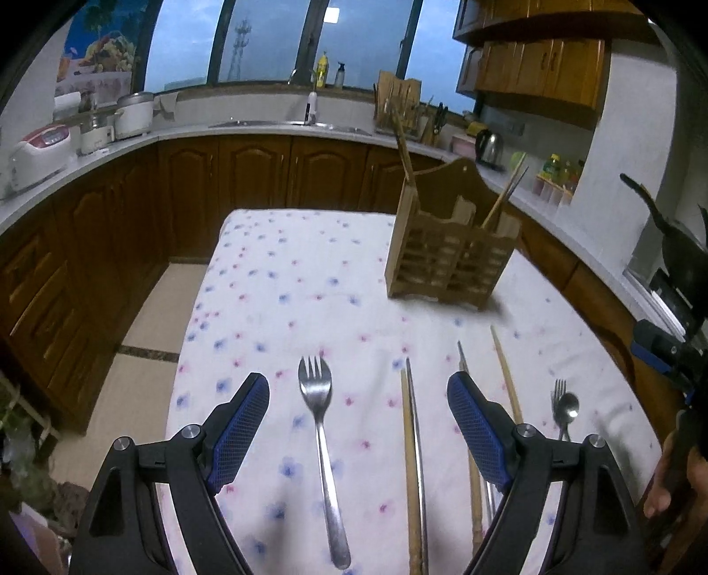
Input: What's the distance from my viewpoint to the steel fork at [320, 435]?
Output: approx. 19.9 cm
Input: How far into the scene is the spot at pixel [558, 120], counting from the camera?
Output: approx. 93.0 cm
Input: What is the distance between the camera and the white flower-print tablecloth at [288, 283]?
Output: approx. 33.9 cm
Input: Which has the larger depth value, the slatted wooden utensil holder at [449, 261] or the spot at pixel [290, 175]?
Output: the spot at pixel [290, 175]
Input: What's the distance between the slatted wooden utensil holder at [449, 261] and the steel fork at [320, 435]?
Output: approx. 24.2 cm
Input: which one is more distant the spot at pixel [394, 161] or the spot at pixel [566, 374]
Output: the spot at pixel [394, 161]
